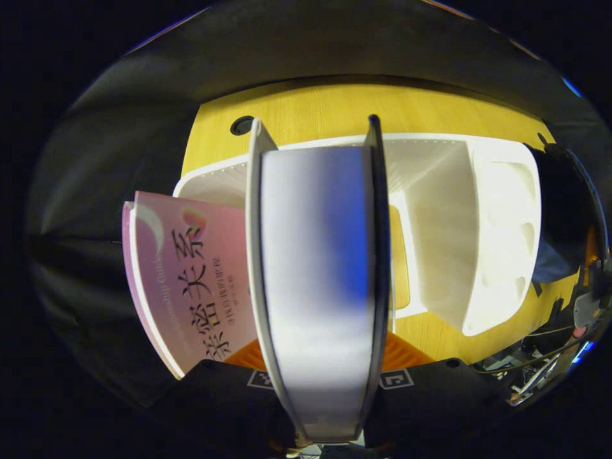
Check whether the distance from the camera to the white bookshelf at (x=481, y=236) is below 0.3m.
Yes
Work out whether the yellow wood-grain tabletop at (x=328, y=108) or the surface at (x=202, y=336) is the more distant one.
The yellow wood-grain tabletop at (x=328, y=108)
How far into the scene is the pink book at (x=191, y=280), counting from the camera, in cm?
11.6cm
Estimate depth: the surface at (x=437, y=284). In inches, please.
8.3in
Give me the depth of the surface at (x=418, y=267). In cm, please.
27.3cm
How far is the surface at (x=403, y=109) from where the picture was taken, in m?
0.289m
